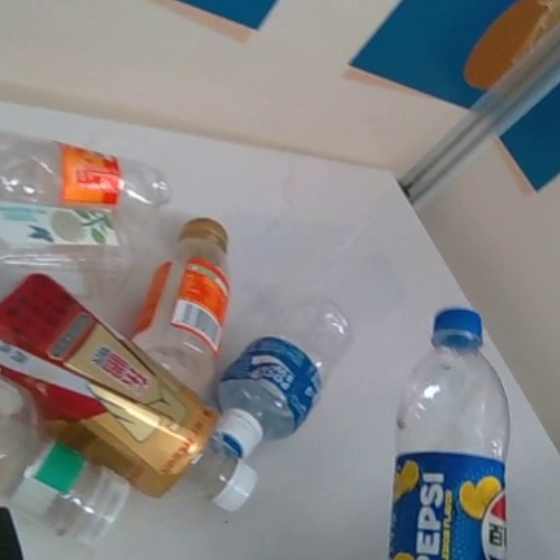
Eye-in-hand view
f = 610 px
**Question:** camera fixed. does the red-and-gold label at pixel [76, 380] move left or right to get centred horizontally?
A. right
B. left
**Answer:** A

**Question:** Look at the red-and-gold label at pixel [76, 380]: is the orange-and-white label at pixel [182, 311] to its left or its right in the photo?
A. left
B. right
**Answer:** B

